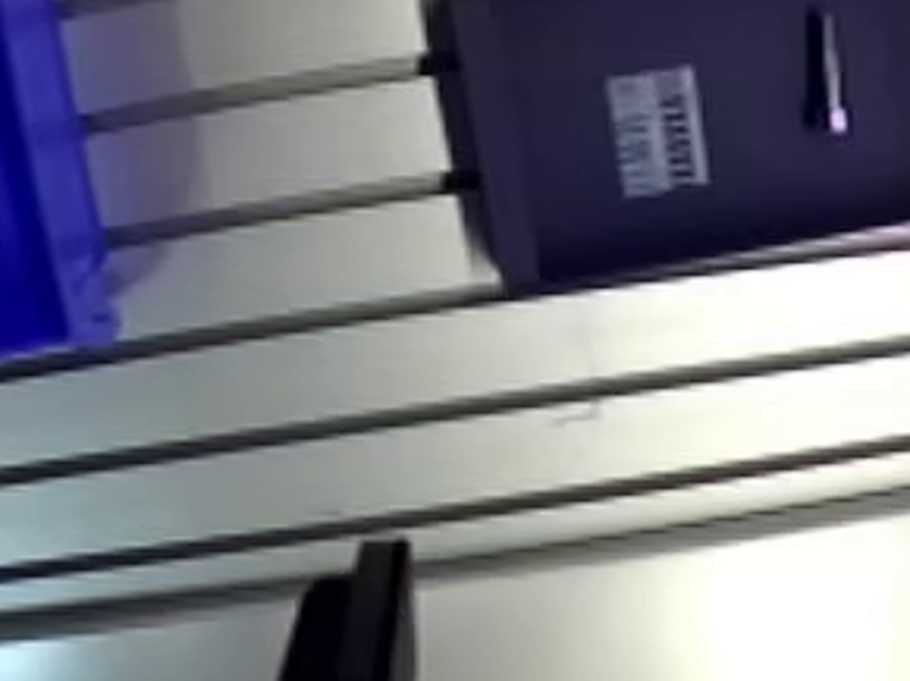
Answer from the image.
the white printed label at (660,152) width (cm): 3.5
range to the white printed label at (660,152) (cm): 48.2
